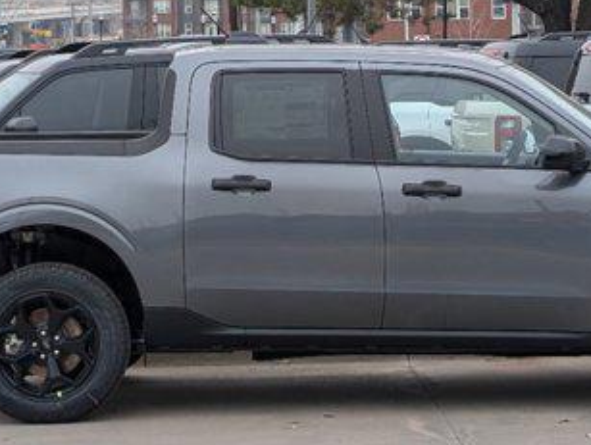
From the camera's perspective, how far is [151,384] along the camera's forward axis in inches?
391

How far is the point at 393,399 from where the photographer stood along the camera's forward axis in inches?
368

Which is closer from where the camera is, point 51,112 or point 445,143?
point 445,143

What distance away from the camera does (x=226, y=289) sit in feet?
27.9

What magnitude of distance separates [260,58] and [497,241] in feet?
5.13

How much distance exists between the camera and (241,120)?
8.68m

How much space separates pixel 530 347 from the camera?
8.56 m

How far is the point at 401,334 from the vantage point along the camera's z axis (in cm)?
851

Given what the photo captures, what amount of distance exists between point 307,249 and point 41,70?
3857 millimetres

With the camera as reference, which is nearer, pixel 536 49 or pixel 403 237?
pixel 403 237

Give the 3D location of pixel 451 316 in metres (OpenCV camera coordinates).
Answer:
(0.78, 0.47, 8.47)

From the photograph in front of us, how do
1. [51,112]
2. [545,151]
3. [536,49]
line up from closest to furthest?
1. [545,151]
2. [51,112]
3. [536,49]

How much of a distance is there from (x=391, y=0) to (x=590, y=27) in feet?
85.1

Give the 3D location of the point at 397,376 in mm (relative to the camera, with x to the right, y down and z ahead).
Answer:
(607, 915, 10031)

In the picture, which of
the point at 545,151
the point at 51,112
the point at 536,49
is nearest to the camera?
the point at 545,151

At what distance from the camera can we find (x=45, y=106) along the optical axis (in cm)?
1084

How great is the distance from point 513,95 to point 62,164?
2.33 meters

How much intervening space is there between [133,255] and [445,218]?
1578 millimetres

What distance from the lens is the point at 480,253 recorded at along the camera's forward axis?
8430 mm

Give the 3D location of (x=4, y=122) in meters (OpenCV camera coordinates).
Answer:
(-1.81, -0.62, 10.56)

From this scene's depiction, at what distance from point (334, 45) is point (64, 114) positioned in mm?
2294

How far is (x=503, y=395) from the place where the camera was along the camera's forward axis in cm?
935
